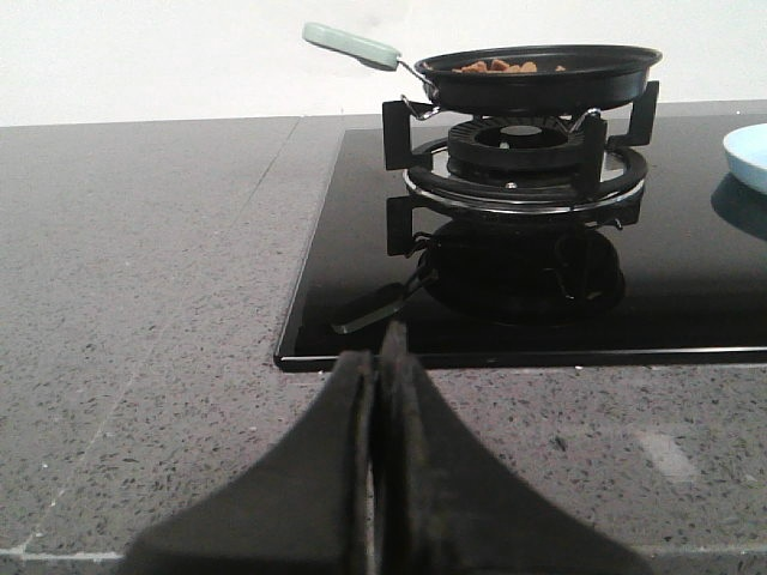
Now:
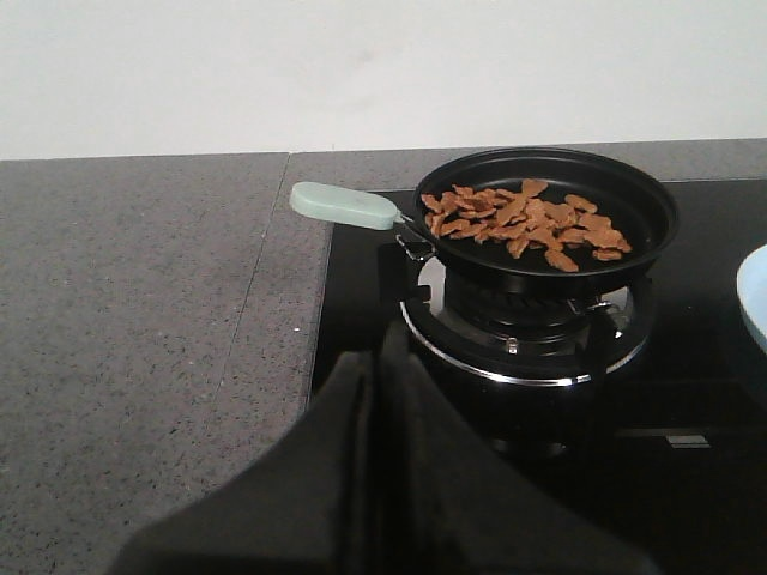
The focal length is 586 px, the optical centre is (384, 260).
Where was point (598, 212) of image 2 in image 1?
hidden
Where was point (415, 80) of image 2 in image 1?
[417, 43]
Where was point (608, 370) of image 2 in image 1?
[601, 203]
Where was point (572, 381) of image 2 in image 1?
[569, 209]
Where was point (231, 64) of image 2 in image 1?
[250, 28]
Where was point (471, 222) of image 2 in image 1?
hidden
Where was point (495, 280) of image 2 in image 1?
[492, 96]
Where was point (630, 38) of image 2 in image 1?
out of view
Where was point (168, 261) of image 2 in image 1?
[183, 168]
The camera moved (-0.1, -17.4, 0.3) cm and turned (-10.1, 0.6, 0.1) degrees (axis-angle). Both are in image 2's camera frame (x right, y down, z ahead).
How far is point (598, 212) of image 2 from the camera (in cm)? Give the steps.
Match in image 1: hidden, so can't triangulate
Depth by eye: about 42.2 cm
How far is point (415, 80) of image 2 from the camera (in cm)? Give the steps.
Match in image 1: (417, 43)
Lens distortion: small
With the camera's turn undone = (417, 43) rotated by (10.1, -0.6, -0.1) degrees = (413, -84)
Shift in y = -84 - 80 = -164 px
Pixels from centre = -84 - 260 = -344 px
Depth = (focal length * move down - pixels from centre * move ahead) / shift = (586 * (-17.4) - (-344) * 0.3) / (-164) = (-10196.4 - (-103.2)) / (-164) = -10093.2 / (-164) = 61.5 cm
